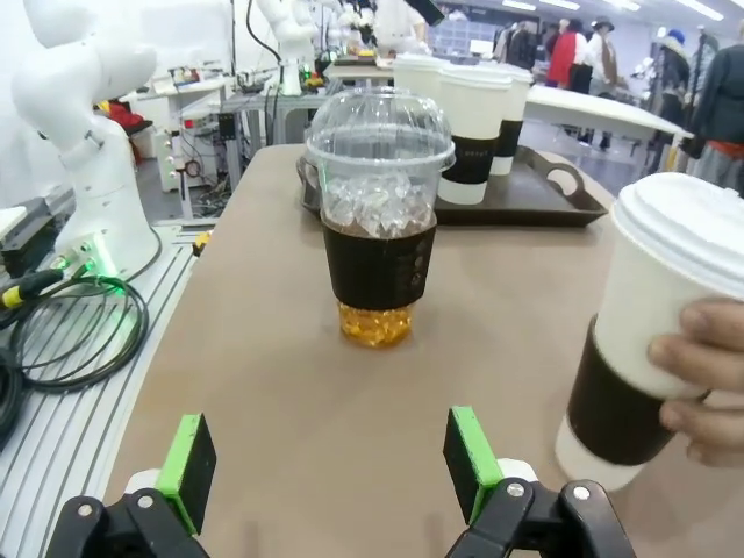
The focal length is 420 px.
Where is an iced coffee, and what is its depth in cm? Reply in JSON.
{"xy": [378, 233], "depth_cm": 24.9}
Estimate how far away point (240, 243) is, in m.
0.436
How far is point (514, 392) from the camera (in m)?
0.276
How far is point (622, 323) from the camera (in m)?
0.151
